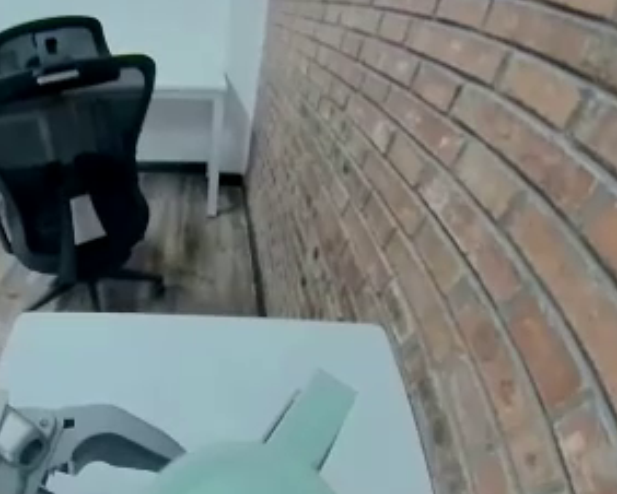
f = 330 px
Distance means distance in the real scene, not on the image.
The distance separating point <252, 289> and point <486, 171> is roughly 1.29 metres.
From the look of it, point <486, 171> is 0.40 metres from the camera.
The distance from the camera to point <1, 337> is 0.99 metres.
